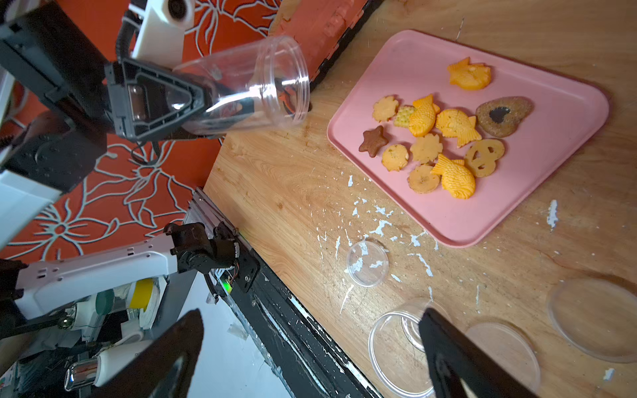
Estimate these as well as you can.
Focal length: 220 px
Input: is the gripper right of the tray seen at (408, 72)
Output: no
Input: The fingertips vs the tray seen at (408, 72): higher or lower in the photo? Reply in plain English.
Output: The fingertips are lower in the photo.
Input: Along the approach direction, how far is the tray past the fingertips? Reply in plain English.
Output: The approach depth from the fingertips to the tray is about 364 mm.
